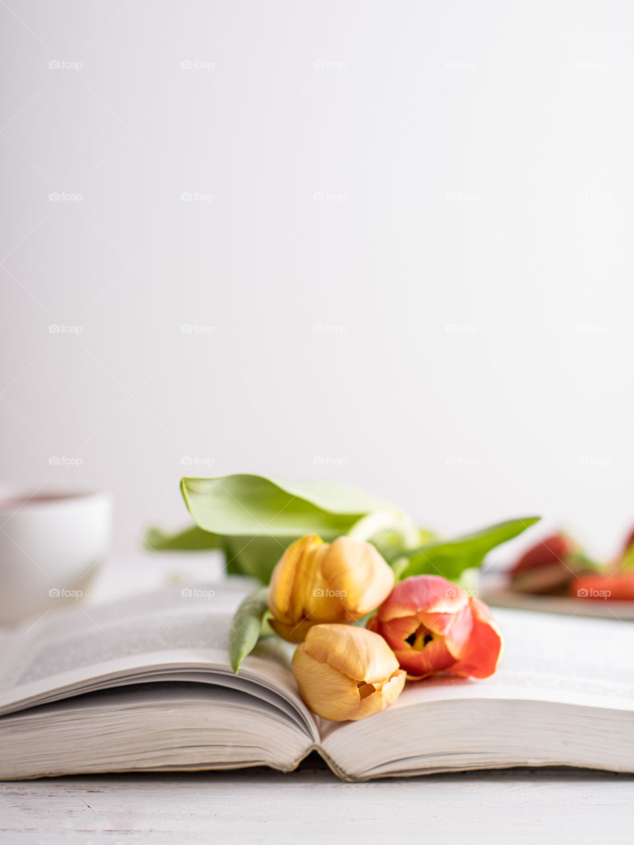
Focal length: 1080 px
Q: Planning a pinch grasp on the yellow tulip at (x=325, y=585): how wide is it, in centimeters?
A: ~4.1 centimeters
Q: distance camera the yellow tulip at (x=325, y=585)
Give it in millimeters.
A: ~482 millimeters
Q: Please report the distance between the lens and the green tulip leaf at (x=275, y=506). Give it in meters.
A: ~0.603 meters
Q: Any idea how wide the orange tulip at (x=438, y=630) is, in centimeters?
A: ~5.7 centimeters
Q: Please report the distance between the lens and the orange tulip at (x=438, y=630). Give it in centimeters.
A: ~47.1 centimeters
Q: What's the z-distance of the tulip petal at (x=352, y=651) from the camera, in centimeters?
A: ~45.2 centimeters
